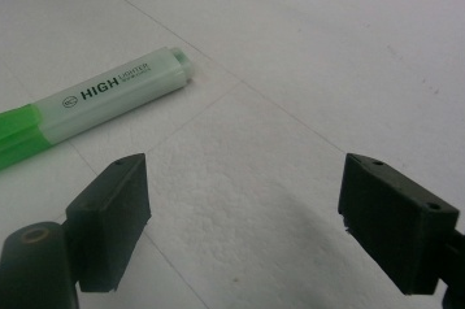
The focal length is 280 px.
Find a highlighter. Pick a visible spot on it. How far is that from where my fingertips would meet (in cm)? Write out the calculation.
Where the fingertips would meet: pixel (241, 171), depth ≈ 11.2 cm
Highlighter: pixel (66, 109), depth ≈ 13.5 cm
Forward = object depth - fingertip depth = 13.5 - 11.2 = 2.3 cm
Right of the fingertips ≈ -8.2 cm
Down from the fingertips ≈ -2.8 cm
Total distance = sqrt(forward^2 + right^2 + down^2) = sqrt(2.3^2 + (-8.2)^2 + (-2.8)^2) = 9.0 cm
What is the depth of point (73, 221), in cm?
6.4
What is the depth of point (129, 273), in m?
0.110
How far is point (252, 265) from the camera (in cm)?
11.2
